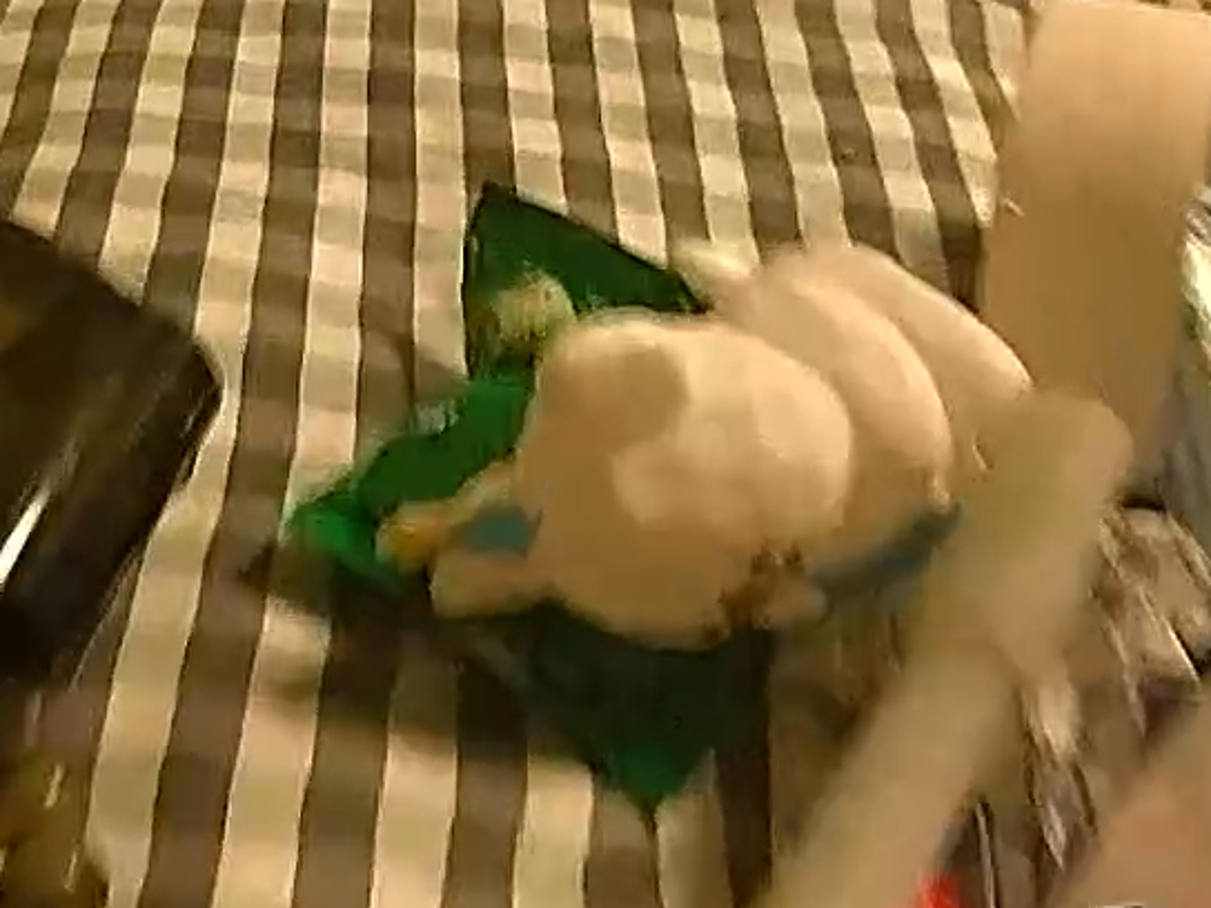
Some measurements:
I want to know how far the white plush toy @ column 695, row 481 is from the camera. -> Roughly 14.9 cm
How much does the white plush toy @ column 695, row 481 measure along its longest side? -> Roughly 6.8 cm
